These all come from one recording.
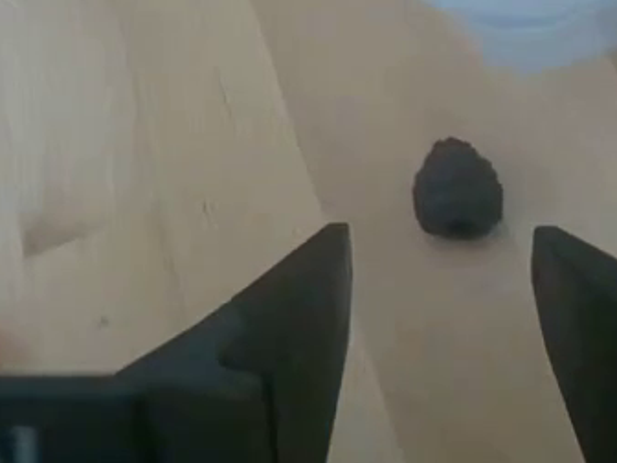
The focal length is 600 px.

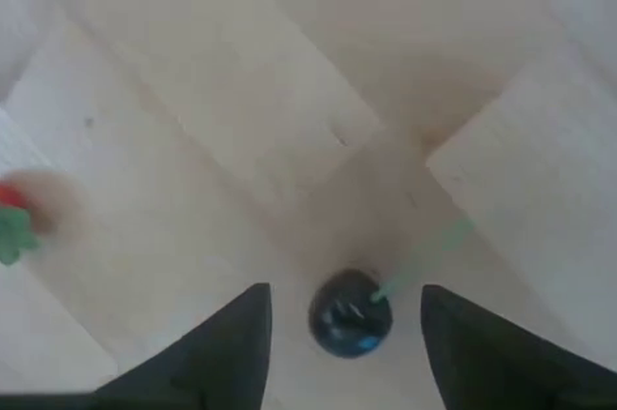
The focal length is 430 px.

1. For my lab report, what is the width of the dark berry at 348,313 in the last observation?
24 millimetres
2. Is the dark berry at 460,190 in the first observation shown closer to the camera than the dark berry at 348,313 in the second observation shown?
no
